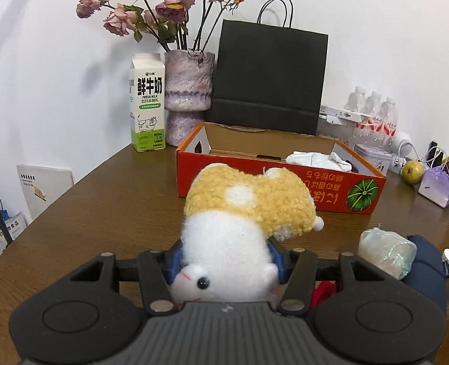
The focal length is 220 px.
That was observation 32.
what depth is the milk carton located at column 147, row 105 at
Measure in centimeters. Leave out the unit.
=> 46.4
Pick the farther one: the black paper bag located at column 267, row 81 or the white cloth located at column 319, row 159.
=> black paper bag
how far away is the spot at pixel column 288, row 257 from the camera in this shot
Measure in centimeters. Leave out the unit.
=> 10.8
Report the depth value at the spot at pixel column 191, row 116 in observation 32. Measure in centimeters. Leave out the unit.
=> 51.7
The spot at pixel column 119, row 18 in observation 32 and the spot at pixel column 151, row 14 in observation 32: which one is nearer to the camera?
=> spot at pixel column 119, row 18 in observation 32
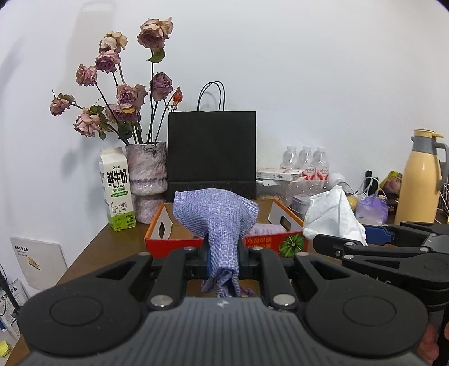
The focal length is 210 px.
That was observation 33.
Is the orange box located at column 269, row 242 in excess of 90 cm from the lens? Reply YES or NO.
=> NO
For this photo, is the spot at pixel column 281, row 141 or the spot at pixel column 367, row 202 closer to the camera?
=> spot at pixel column 367, row 202
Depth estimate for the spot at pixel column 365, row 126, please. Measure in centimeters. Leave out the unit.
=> 72.7
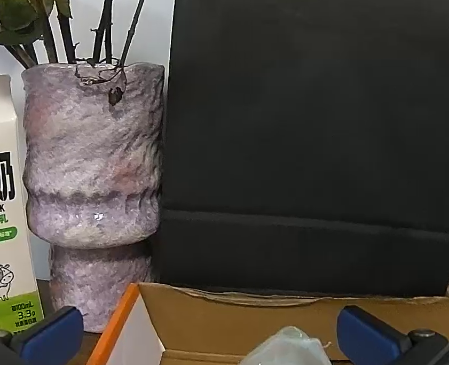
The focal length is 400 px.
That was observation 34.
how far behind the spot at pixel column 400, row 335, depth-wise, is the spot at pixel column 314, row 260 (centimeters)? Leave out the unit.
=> 21.1
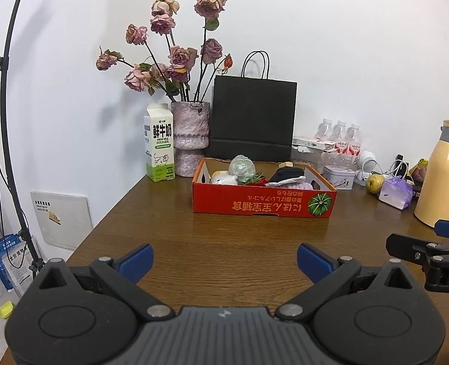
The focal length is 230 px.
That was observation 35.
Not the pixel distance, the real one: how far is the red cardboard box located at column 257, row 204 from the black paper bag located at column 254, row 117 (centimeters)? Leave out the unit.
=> 30.1
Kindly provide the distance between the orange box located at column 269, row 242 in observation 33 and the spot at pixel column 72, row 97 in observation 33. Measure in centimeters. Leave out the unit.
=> 64.6
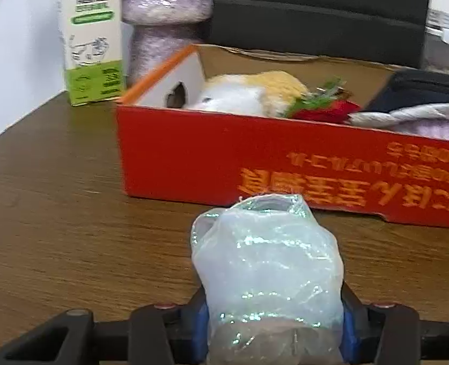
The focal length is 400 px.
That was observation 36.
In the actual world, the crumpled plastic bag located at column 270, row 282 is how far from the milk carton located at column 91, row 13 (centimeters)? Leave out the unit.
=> 42.1
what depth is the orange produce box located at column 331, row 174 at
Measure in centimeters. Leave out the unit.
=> 25.5
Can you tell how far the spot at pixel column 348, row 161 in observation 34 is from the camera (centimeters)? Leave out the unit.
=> 29.4
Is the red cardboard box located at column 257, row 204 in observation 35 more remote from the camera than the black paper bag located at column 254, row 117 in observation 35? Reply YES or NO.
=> NO
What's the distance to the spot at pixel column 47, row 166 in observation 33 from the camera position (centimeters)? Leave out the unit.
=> 62.5
